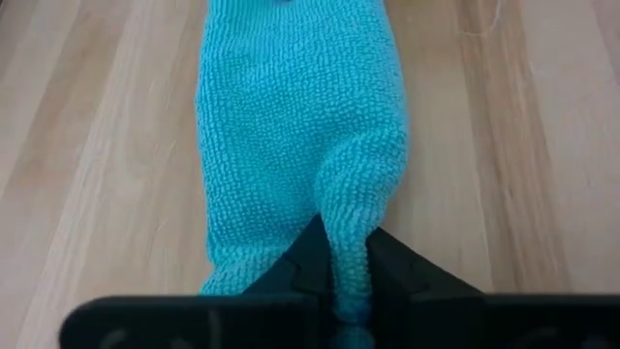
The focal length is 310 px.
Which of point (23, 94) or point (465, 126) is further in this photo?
point (23, 94)

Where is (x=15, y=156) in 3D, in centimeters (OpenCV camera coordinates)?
(-14.4, -1.0, 15.0)

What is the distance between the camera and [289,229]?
103 millimetres

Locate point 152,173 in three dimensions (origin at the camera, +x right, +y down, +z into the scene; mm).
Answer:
(-63, -2, 123)

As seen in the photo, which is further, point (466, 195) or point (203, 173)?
point (203, 173)

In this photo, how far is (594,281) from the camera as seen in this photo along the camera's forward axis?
76 millimetres

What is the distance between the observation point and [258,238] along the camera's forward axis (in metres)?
0.103

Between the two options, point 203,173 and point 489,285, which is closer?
point 489,285

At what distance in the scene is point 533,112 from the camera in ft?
0.295

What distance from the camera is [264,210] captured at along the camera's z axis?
4.11 inches

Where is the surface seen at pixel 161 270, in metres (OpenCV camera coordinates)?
(-0.053, 0.033, 0.110)

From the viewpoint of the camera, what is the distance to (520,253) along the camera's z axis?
8.2cm

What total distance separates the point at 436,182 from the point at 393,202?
0.54 inches

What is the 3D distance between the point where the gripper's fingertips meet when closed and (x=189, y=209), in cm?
5.5

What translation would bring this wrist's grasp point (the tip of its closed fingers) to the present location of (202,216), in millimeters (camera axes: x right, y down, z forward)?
(-49, -5, 0)

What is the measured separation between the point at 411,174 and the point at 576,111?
48 millimetres

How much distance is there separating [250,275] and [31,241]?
0.349ft

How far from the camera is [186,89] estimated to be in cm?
13.0

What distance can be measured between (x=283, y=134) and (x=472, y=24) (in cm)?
7.3

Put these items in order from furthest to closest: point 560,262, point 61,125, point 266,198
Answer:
1. point 61,125
2. point 266,198
3. point 560,262

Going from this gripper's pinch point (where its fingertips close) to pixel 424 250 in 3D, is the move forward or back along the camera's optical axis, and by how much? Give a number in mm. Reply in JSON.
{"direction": "back", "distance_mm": 20}

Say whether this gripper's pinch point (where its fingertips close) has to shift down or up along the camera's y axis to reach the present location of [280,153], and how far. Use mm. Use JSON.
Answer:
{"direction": "up", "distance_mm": 27}

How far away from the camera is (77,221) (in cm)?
12.7

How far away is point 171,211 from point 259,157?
39 millimetres

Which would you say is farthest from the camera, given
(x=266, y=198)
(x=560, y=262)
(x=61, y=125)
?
(x=61, y=125)

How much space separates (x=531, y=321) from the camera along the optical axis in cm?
3.6

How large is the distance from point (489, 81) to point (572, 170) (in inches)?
1.33
